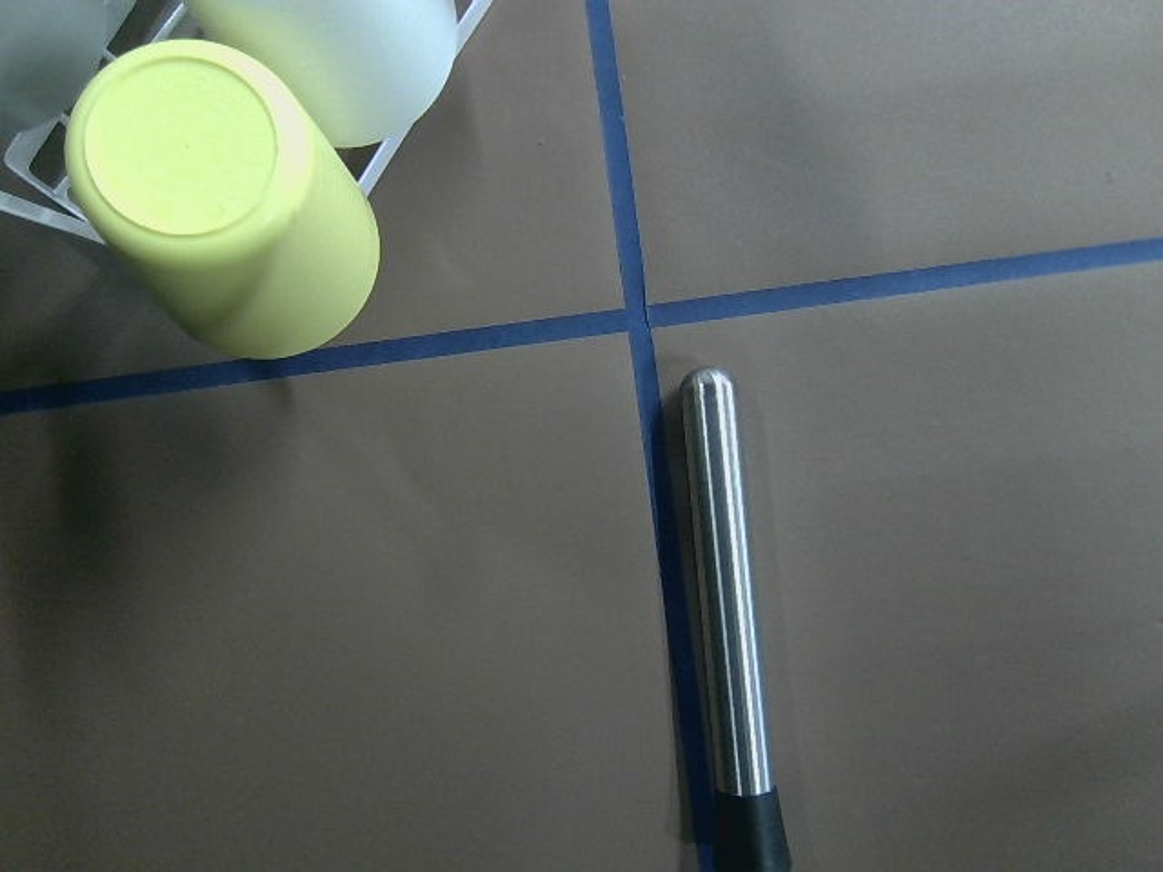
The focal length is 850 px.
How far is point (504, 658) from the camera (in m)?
0.359
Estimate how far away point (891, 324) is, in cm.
35.6
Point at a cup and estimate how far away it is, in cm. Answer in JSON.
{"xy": [204, 173], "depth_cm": 20.1}
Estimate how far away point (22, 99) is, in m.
0.278
